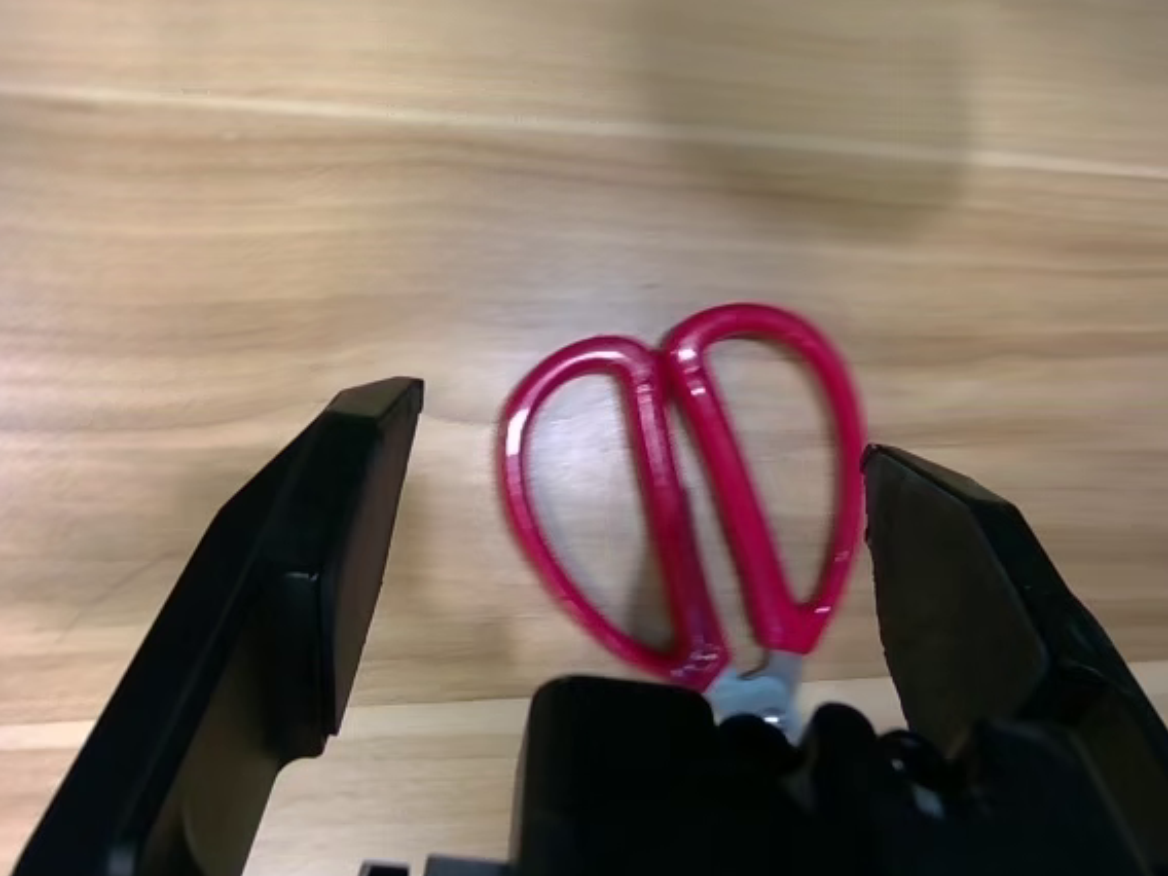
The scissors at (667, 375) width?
8.7 centimetres
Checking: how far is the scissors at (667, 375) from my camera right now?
18.9 centimetres
